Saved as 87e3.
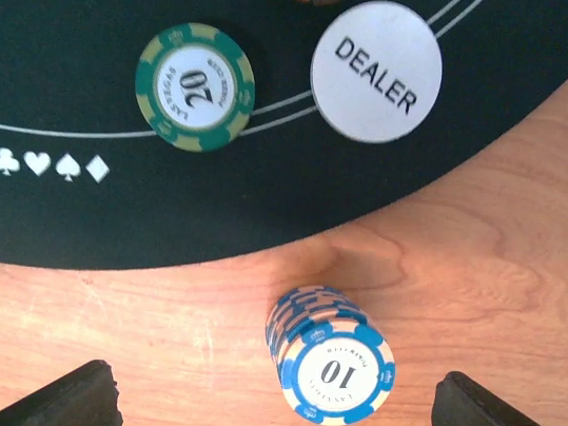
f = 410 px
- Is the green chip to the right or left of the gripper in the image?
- left
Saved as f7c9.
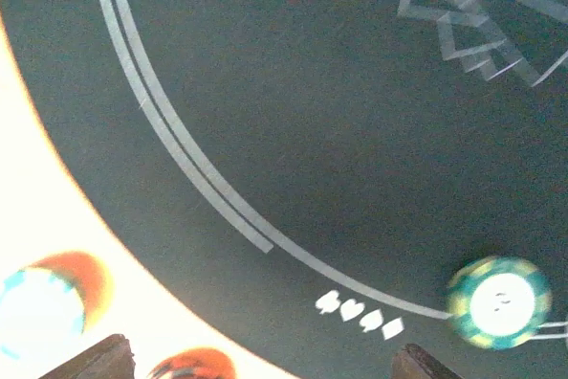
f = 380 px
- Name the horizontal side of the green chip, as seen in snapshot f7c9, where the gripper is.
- left
